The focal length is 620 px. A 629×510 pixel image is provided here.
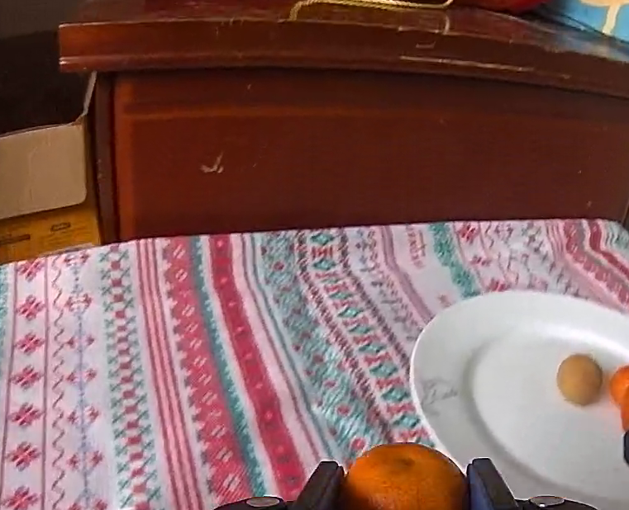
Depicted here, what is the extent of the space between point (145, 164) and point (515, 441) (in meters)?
0.276

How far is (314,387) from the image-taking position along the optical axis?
321mm

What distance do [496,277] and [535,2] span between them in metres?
0.350

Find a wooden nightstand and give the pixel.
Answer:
(375, 144)

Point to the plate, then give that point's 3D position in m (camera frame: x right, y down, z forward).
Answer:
(493,418), at (0.092, 0.085, 0.301)

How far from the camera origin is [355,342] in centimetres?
35.0

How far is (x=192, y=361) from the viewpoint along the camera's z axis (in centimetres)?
33.4

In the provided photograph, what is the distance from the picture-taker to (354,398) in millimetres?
312

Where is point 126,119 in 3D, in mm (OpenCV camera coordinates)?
(-119, -86, 368)

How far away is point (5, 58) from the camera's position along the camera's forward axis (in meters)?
0.679

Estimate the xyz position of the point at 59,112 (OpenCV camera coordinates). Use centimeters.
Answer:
(-32.6, -18.5, 72.5)

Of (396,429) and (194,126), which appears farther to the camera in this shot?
(194,126)

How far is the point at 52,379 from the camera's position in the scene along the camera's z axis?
0.312m

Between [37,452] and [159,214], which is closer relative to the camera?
[37,452]

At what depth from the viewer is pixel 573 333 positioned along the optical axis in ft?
1.221

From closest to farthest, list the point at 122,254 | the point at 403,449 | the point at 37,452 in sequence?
the point at 403,449, the point at 37,452, the point at 122,254

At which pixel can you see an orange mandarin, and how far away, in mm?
[402, 501], 133 mm

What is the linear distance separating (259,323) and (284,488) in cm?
12.1

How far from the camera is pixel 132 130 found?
0.371m

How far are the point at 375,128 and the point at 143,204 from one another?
0.531 ft
